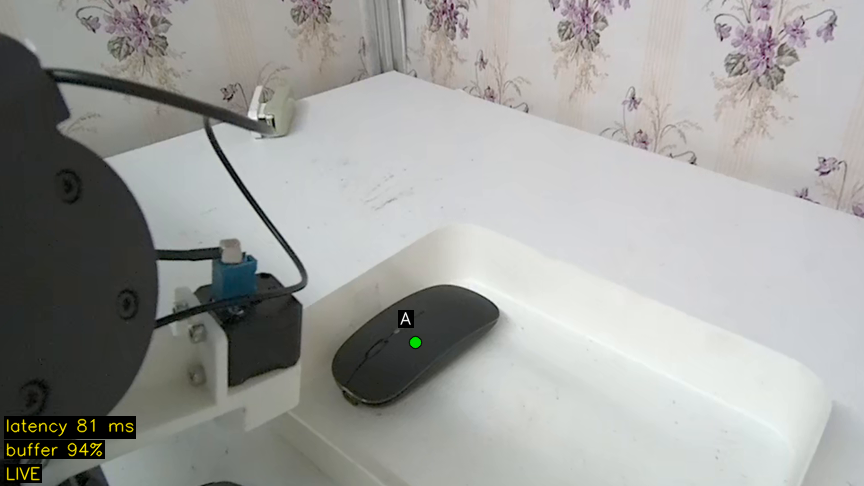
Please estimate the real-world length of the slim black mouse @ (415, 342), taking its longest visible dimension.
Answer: ~10.7 cm
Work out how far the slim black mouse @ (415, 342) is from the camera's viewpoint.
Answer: ~36.5 cm
